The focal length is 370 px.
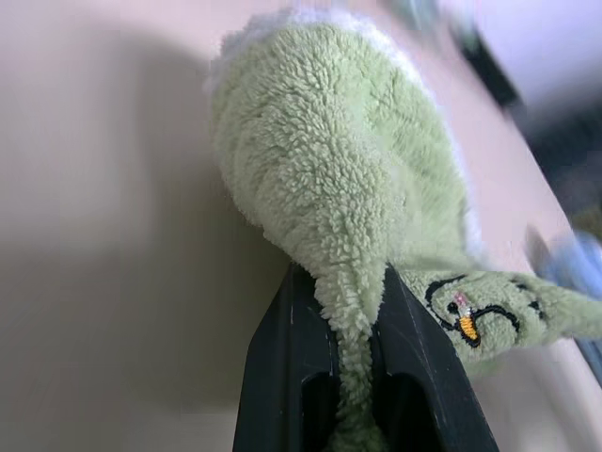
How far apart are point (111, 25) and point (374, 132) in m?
0.100

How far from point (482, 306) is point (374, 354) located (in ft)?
0.172

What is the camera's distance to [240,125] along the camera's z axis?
0.282 ft

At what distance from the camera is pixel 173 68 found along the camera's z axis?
0.463ft

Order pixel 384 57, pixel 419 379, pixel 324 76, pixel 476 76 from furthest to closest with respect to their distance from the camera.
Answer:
pixel 476 76 → pixel 384 57 → pixel 324 76 → pixel 419 379

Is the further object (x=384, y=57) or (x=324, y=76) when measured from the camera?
(x=384, y=57)

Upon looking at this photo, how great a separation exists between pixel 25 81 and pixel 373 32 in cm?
9.8

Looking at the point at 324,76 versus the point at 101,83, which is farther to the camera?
the point at 101,83

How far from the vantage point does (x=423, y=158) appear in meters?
0.128

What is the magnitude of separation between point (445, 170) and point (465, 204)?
0.92 inches

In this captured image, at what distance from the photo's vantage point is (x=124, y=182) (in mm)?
106

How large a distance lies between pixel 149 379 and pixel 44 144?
0.216ft

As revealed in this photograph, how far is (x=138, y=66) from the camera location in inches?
5.10

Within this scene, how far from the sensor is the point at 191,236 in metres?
0.110

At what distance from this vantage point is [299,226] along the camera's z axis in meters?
0.071

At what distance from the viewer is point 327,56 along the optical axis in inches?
3.44

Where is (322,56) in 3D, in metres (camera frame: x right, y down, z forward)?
(0.005, -0.040, 0.087)

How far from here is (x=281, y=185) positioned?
0.244 ft

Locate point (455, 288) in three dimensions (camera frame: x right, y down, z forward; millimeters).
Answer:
(43, 17, 102)

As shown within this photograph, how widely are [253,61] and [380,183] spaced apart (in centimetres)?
4.3

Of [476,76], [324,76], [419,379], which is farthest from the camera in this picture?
[476,76]

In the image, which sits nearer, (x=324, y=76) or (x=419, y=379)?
(x=419, y=379)

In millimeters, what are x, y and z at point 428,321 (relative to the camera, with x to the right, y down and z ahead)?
(22, 17, 65)
